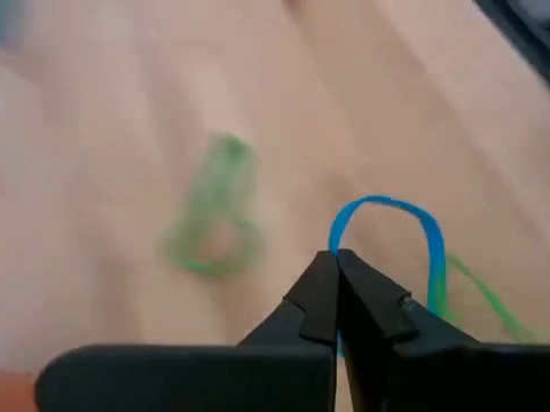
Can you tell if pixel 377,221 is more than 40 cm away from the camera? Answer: no
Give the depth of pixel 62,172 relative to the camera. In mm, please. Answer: 210 mm
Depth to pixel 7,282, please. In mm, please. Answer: 192 mm
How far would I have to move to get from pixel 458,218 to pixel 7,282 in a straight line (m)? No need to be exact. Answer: 0.22 m
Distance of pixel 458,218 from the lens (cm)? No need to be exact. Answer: 15 cm
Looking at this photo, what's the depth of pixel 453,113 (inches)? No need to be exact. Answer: 7 in
